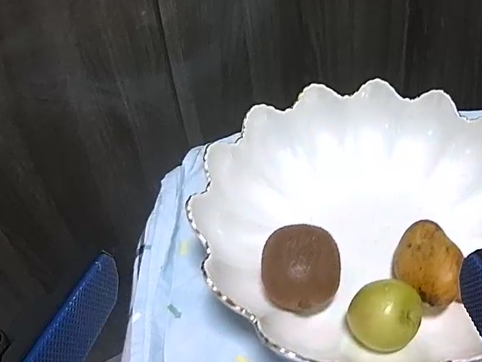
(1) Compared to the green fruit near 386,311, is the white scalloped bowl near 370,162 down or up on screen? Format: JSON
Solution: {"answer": "up"}
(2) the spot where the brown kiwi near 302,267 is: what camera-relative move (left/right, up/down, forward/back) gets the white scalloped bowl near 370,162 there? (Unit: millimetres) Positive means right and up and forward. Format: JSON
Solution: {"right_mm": -70, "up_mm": -57, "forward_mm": -137}
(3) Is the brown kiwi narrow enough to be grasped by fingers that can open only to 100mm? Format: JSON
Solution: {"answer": true}
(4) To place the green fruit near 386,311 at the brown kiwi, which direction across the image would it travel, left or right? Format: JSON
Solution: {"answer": "left"}
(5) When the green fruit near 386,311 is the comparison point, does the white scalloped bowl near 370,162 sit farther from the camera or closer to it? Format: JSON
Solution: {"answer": "farther"}
